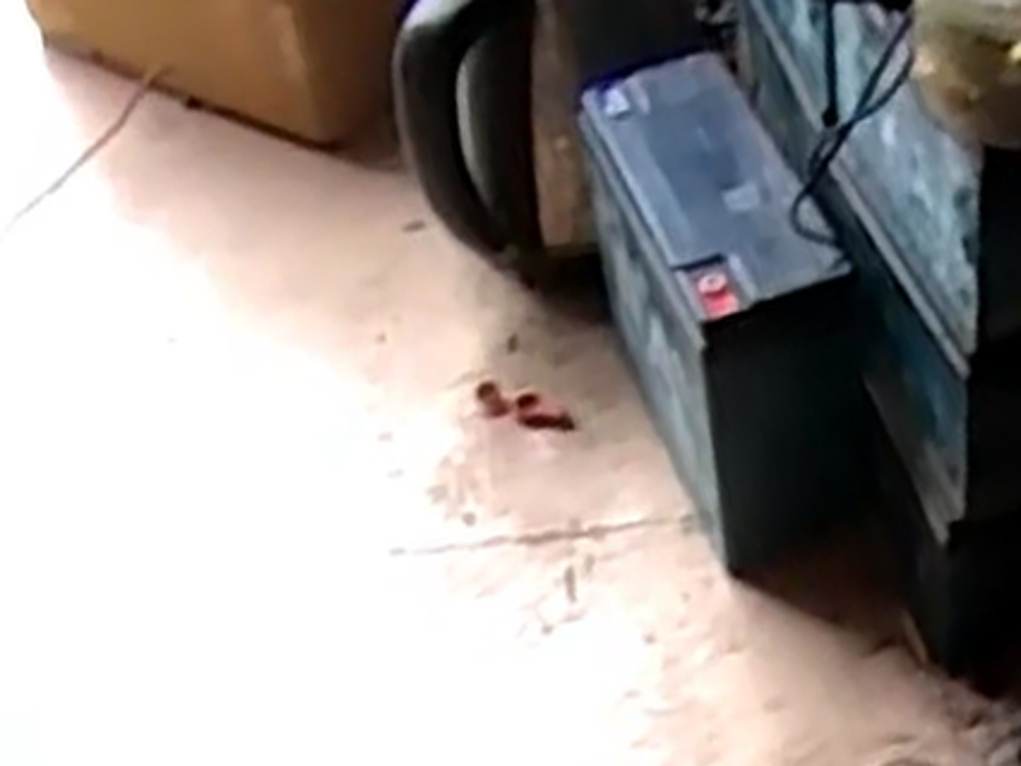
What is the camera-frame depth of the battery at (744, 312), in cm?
90.8
